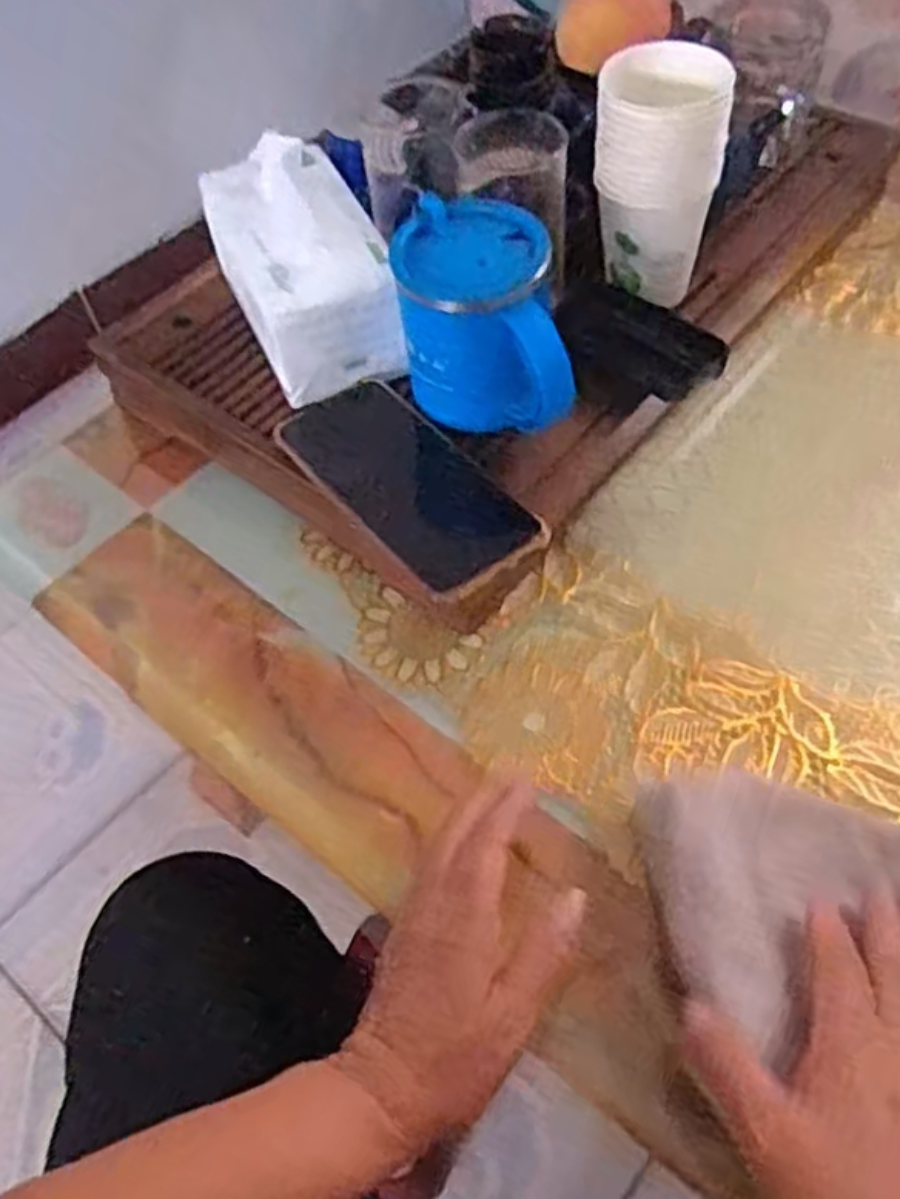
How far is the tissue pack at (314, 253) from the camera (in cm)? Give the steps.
Endpoints: (262, 135), (387, 380)
Real span ≈ 16.6 cm
Span in pixels = sqrt((387 - 262)^2 + (380 - 135)^2) = 275 px
Focal length ≈ 960 px
Depth = focal length * real span / span in pixels = 960 * 16.6 / 275 = 57.9 cm
